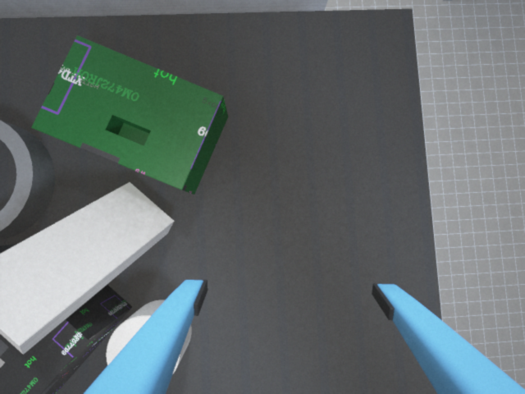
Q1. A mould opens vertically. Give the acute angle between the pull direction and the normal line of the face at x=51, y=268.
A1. around 44 deg

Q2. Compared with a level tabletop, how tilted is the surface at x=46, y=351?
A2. around 0 deg

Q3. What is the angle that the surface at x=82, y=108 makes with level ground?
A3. around 0 deg

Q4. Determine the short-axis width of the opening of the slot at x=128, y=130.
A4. around 12 millimeters

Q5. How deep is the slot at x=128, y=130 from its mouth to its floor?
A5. around 17 millimeters

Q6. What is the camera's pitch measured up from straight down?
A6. around 5 deg

